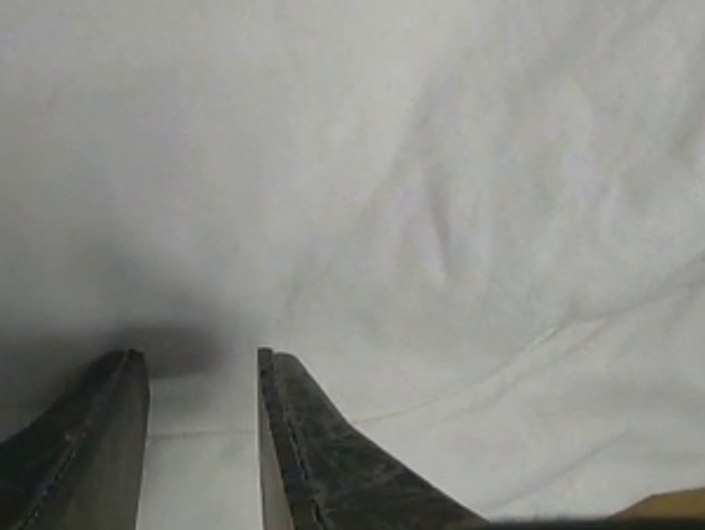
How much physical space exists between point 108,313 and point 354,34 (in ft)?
0.179

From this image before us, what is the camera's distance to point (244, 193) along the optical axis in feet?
0.448

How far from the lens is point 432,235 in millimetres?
159

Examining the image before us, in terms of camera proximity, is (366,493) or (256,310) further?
(256,310)

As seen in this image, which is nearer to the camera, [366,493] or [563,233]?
[366,493]

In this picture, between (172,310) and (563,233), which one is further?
(563,233)

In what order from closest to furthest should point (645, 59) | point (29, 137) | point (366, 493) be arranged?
point (366, 493) → point (29, 137) → point (645, 59)

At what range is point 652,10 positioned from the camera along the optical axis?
0.160m

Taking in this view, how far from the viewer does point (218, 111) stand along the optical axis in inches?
4.96

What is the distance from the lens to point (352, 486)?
89 mm

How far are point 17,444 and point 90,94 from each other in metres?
0.044

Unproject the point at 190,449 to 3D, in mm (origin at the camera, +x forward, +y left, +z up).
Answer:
(154, 28, -31)

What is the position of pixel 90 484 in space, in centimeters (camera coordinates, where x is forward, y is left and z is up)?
(9.8, 2.9, -2.4)

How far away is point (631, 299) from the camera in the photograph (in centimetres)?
18.2

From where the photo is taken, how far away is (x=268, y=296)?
15.0 centimetres

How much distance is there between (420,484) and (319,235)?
0.065m

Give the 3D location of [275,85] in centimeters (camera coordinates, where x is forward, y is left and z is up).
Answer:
(13.0, 1.1, 2.5)

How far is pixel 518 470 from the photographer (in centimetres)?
22.7

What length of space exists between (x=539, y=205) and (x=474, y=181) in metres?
0.013

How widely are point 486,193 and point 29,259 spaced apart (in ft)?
0.259

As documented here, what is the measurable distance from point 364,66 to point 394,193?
2.4 centimetres

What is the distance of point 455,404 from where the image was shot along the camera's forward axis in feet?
0.659

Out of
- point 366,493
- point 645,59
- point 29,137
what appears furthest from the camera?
point 645,59
